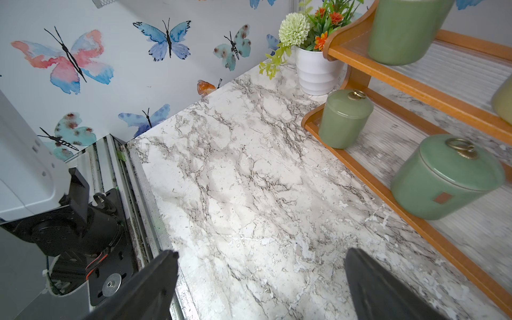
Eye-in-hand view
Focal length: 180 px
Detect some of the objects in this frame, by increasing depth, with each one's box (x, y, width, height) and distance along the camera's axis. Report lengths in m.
- green canister: [391, 134, 114, 86], 0.205 m
- green canister: [368, 0, 86, 65], 0.215 m
- green canister: [319, 90, 55, 59], 0.286 m
- artificial flower bouquet: [260, 0, 104, 79], 0.371 m
- white flower pot: [295, 47, 48, 48], 0.405 m

